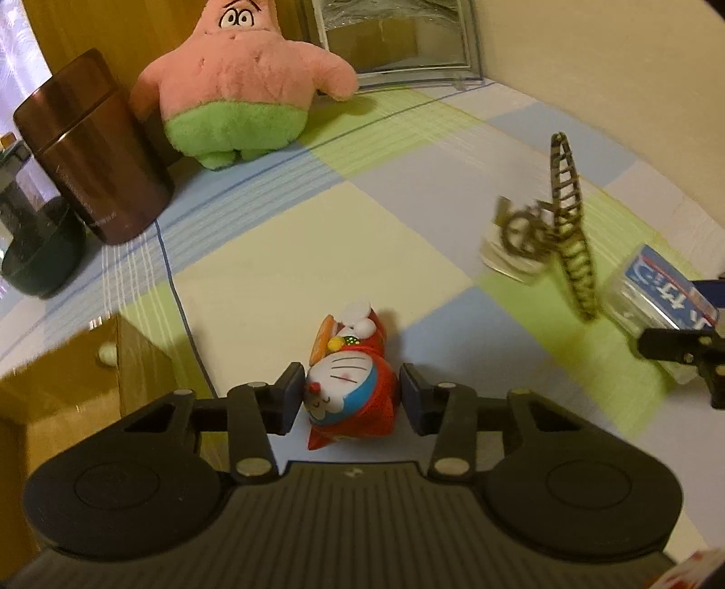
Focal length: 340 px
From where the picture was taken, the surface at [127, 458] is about 5.3 cm away.
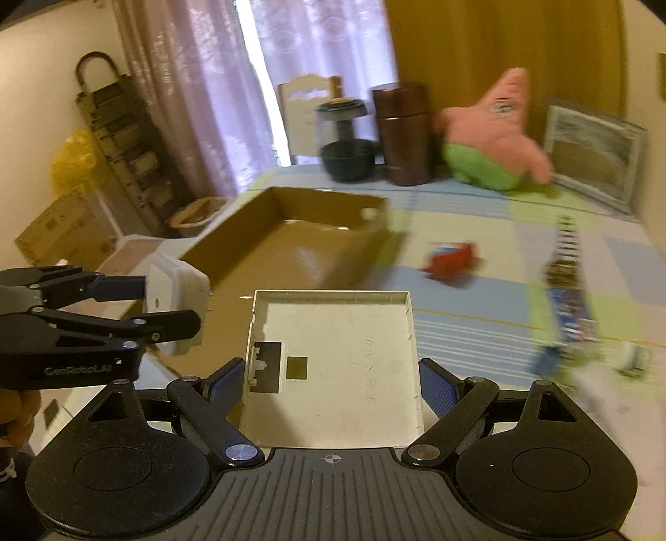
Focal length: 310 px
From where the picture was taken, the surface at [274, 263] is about 44.9 cm away.
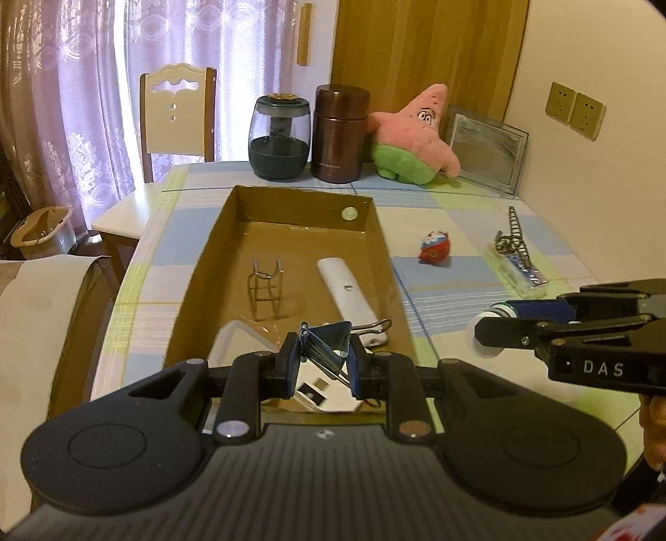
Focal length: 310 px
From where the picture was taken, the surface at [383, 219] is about 54.0 cm away.
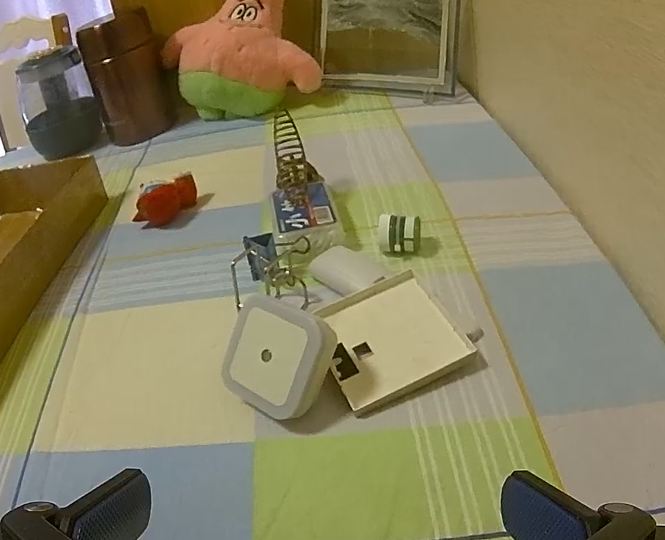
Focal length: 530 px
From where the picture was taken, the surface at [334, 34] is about 74.1 cm away.
